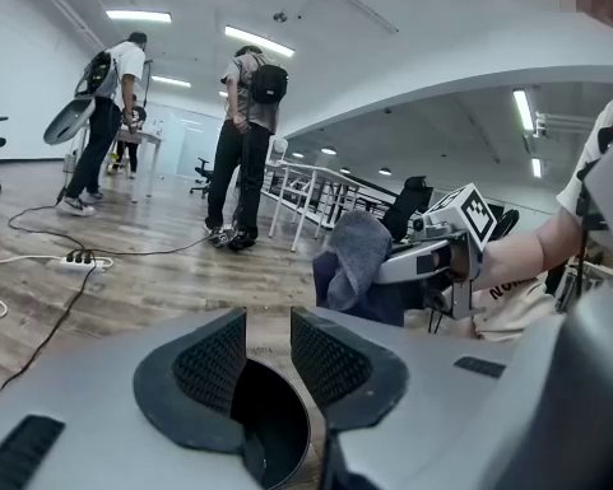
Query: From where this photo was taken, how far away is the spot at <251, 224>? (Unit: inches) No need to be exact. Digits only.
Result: 56
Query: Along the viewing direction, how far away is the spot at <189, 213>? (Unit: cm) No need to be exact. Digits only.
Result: 185
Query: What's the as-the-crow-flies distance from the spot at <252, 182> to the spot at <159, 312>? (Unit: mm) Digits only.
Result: 1078
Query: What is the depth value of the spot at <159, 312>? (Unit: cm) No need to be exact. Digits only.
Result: 58
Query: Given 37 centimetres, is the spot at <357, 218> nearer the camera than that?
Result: yes
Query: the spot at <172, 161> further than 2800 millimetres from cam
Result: yes
